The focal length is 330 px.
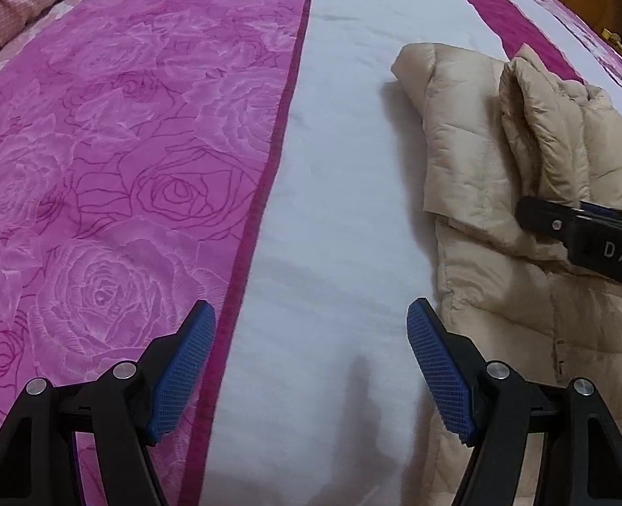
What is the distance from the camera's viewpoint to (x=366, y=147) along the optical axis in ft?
0.70

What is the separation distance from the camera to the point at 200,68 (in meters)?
0.24

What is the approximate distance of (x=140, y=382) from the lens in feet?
0.23

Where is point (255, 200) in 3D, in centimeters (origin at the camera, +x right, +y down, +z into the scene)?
(-3.2, -3.0, 18.3)

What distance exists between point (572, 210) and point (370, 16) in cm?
33.9

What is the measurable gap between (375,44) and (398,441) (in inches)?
13.45

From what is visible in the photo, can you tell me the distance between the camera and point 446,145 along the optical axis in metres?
0.17

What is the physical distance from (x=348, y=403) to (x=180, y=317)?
8.8 cm

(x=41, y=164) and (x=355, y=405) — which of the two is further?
(x=41, y=164)

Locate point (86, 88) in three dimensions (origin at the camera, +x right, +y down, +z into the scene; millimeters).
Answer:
(-209, -146, 220)

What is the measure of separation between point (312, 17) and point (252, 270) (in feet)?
1.02

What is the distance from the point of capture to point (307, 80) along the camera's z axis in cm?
24.5

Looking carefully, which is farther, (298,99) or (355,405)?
(298,99)

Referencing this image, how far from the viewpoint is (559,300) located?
0.16 metres

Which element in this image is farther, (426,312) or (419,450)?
(419,450)

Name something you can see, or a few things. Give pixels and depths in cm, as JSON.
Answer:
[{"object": "beige quilted puffer jacket", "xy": [548, 173], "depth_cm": 13.9}, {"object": "pink rose-patterned cover", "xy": [90, 153], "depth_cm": 18.7}]

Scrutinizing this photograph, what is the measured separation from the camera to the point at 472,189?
0.540 feet

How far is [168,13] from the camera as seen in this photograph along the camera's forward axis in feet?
0.95
